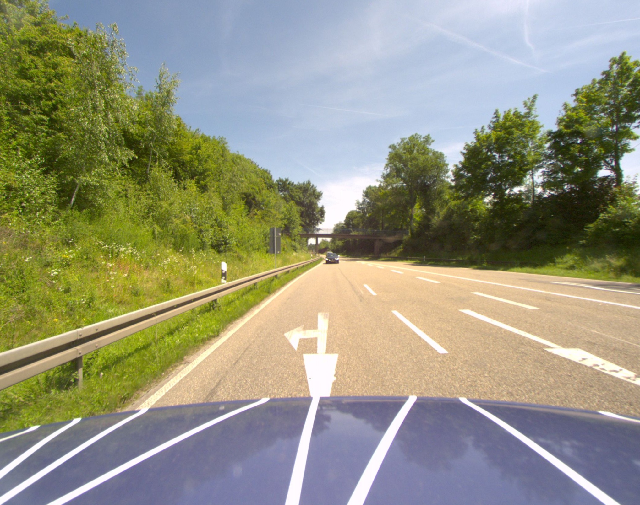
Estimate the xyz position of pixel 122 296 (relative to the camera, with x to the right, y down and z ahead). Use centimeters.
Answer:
(-588, 131, 841)

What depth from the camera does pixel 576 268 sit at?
19166 mm

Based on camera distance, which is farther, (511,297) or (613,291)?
(613,291)

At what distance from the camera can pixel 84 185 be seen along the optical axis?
10.4m

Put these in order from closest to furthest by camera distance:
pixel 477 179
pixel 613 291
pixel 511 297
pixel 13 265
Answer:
pixel 13 265
pixel 511 297
pixel 613 291
pixel 477 179

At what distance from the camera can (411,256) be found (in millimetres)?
43285

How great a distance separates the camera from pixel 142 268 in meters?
10.6

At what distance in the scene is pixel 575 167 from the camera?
84.0ft

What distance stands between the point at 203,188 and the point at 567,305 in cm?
3513

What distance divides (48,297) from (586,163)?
100ft

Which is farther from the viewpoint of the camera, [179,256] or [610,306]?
[179,256]

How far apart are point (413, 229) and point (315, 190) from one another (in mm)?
33430

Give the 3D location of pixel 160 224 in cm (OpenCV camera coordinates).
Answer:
(-850, -147, 1510)

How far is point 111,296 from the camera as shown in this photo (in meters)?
7.65

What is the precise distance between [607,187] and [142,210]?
102 feet

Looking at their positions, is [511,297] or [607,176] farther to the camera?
[607,176]

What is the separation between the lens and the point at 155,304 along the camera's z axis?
28.9 feet

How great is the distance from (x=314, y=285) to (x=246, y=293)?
4.74 meters

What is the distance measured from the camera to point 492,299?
928 centimetres

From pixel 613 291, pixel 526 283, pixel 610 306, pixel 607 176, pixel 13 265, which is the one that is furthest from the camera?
pixel 607 176

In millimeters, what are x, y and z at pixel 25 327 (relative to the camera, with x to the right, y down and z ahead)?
(-5438, 1392, 5206)

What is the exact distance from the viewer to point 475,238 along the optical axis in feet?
110

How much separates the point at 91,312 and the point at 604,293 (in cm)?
1527
